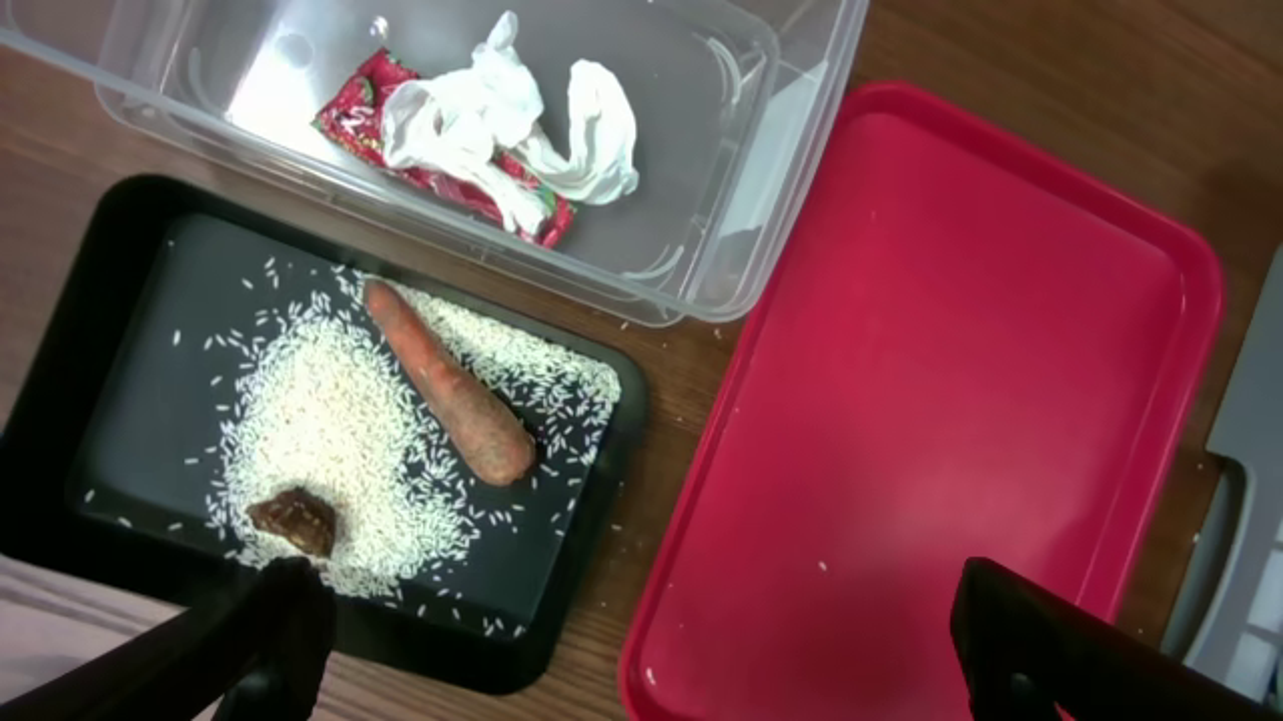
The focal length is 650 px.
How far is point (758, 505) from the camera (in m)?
0.383
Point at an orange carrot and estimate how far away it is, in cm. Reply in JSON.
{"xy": [450, 385], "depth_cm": 32.8}
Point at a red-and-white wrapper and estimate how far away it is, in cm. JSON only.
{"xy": [361, 111], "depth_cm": 32.4}
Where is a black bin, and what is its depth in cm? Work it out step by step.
Location: (151, 323)
Opposite edges: (40, 348), (591, 559)
Span in the image = √((591 − 40)² + (559 − 348)²) = 590 px
True span ≈ 28.5 cm
Distance = focal length × true span / span in the image = 650 × 28.5 / 590 = 31.4 cm
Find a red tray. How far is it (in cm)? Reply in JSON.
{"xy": [945, 401], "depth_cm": 40.2}
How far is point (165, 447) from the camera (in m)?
0.330
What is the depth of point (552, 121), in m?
0.353
